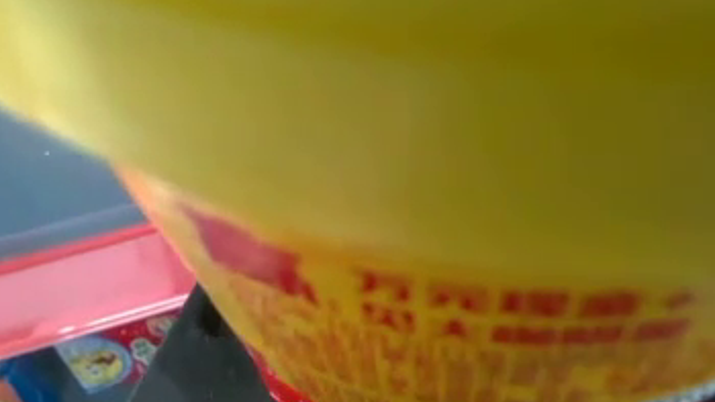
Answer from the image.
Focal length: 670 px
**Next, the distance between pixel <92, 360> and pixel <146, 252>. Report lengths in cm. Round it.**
43

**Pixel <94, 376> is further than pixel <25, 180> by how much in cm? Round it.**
37

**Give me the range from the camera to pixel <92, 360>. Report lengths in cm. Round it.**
66

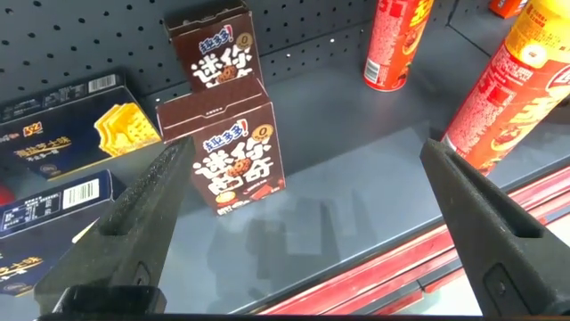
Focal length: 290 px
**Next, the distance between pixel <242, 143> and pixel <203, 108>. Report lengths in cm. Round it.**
5

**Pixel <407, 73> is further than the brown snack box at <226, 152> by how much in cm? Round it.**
17

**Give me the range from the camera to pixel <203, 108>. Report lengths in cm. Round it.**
23

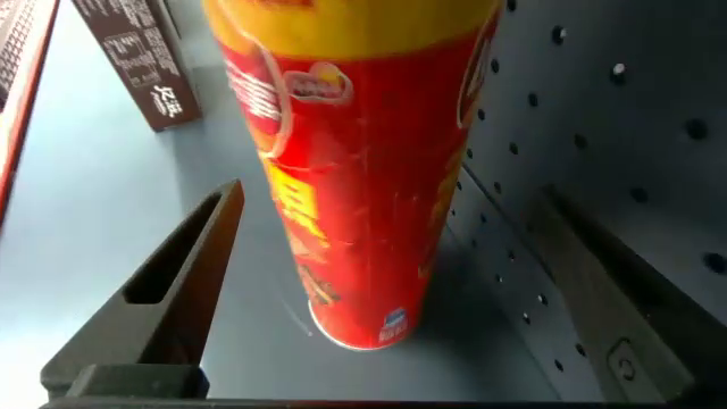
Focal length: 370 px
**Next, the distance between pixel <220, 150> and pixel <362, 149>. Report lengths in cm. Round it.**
28

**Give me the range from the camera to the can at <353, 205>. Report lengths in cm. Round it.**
11

